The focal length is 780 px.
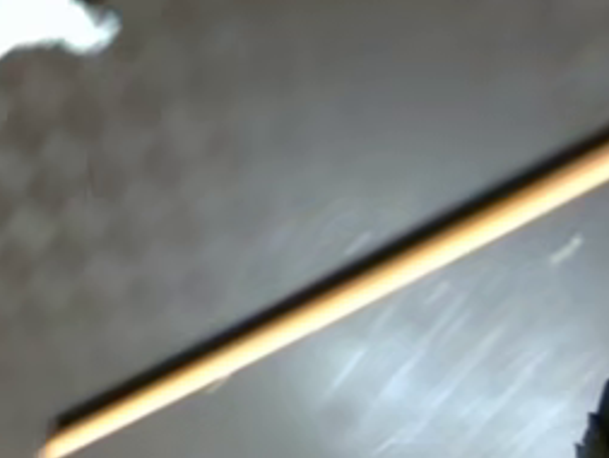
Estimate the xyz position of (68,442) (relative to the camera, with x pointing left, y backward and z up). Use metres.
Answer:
(0.073, -0.239, -0.065)

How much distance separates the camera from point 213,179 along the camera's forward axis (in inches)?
7.85

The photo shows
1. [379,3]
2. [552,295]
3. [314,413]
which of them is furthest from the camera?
[314,413]

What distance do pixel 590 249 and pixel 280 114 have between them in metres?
0.080

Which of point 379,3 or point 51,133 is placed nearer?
point 379,3

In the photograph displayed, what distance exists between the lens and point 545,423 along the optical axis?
212 mm

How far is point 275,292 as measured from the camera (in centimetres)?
20.9

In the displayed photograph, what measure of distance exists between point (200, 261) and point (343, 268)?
0.124 feet

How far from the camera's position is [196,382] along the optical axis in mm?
224

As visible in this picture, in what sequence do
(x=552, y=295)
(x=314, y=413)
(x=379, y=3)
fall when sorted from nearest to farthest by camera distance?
(x=379, y=3)
(x=552, y=295)
(x=314, y=413)

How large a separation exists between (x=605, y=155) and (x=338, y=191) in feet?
0.202

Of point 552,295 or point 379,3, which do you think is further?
point 552,295

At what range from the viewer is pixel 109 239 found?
0.690ft

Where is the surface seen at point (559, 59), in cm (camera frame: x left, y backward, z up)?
(-5.6, -17.7, 3.8)

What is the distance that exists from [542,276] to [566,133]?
36mm

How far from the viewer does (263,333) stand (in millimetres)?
214

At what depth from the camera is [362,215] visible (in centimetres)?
19.8

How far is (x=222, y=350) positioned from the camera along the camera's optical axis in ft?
0.717

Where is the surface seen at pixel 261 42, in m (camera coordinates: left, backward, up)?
(0.010, -0.184, 0.045)

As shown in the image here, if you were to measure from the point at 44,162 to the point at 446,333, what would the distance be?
0.115 metres

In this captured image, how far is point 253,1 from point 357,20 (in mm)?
25

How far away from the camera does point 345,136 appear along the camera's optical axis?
190mm

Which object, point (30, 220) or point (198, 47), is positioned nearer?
point (198, 47)
